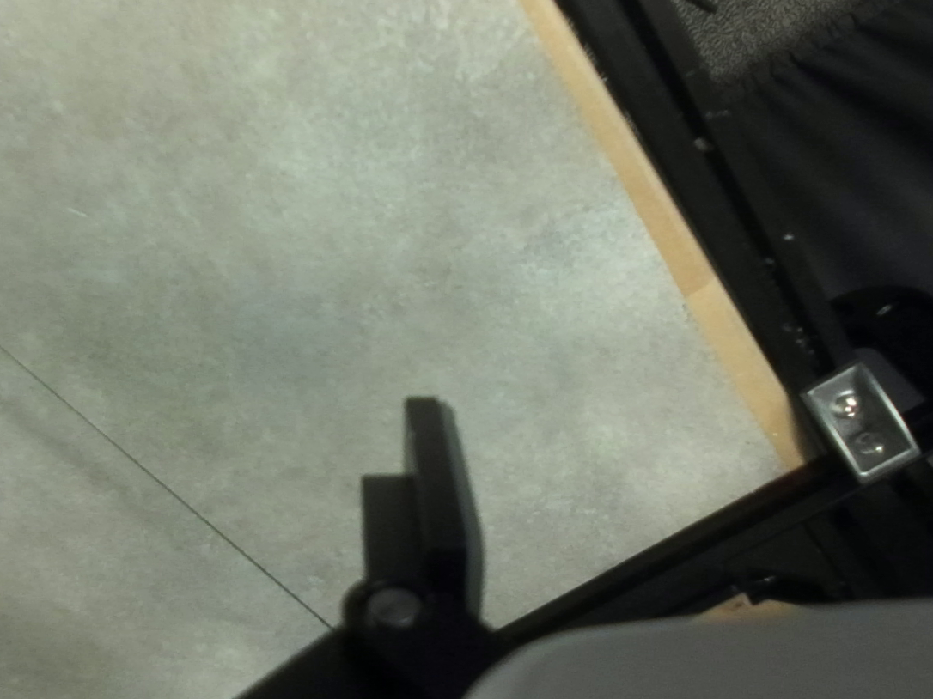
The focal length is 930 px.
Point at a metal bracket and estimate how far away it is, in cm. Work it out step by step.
Location: (847, 398)
Endpoints: (831, 375), (892, 470)
Size in pixels = √((892 - 831)² + (470 - 375)²) = 113 px
True size ≈ 3.4 cm
Distance = focal length × true size / size in pixels = 930 × 3.4 / 113 = 28.0 cm
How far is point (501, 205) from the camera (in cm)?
24.5
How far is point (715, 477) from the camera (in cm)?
30.1
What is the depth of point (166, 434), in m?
0.281
